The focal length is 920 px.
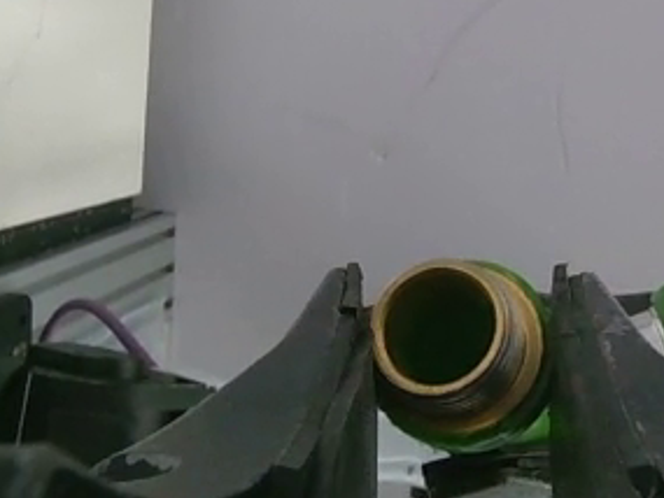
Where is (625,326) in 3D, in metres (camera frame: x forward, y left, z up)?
(0.110, -0.036, -0.010)

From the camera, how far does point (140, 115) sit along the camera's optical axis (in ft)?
2.283

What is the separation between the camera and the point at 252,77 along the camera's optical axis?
2.388ft

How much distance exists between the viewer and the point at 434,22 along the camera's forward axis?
678mm

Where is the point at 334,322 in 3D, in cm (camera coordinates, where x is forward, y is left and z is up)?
(11.7, -0.1, -0.9)

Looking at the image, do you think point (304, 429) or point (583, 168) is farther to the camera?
point (583, 168)

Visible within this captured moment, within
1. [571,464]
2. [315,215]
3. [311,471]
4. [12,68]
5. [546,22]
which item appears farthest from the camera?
[315,215]

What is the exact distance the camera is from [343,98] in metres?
0.712

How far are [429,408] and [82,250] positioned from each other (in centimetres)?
55.9

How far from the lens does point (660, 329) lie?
0.202 meters

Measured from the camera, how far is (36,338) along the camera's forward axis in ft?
1.980

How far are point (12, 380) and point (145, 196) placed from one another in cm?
35.1

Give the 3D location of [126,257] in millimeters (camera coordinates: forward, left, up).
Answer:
(711, 148, -5)

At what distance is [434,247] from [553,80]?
161 millimetres

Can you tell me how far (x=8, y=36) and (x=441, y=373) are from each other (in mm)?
458

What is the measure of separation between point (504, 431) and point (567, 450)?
0.086 feet

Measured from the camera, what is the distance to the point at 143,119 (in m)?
0.702

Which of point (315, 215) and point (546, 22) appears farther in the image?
point (315, 215)

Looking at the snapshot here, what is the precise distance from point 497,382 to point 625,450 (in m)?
0.047

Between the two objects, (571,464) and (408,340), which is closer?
(571,464)

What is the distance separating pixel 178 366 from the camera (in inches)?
31.99

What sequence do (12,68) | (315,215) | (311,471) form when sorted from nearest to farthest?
(311,471), (12,68), (315,215)

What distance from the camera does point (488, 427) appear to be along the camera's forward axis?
12.5cm
